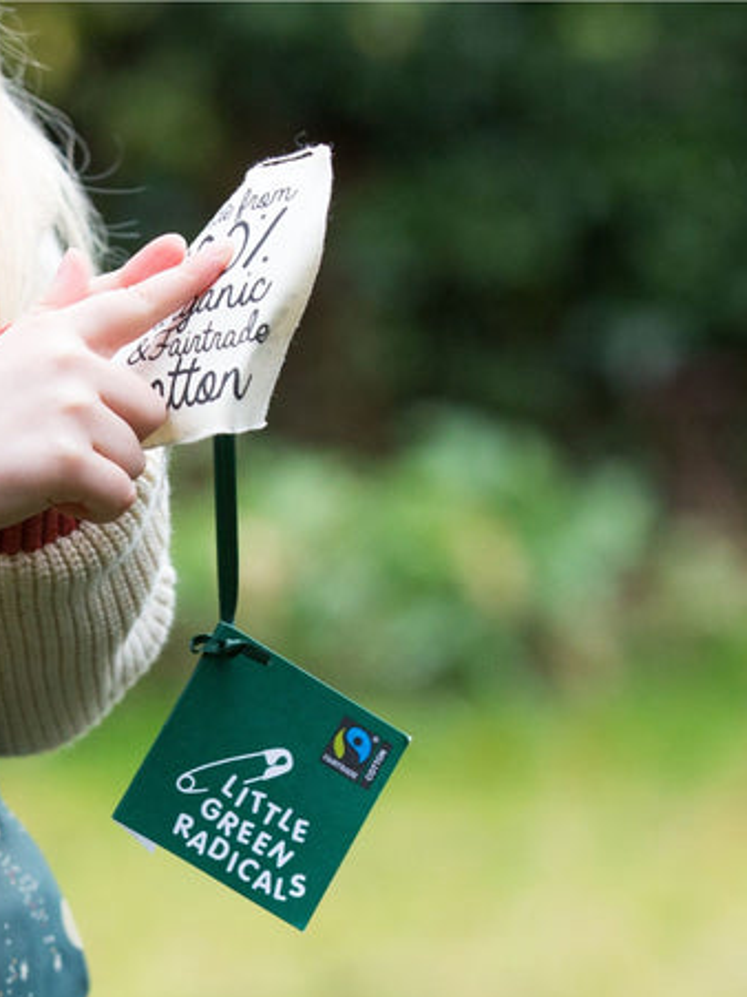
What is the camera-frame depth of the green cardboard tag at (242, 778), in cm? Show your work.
Opposite edges: (165, 720), (360, 832)
True size parallel to the image plane ≈ 7.1 cm
Apparent size = √((360 - 165)² + (832 - 720)²) = 225 px
Focal length ≈ 6980 px
Distance from the camera = focal length · true size / apparent size = 6980 · 7.1 / 225 = 220.3 cm
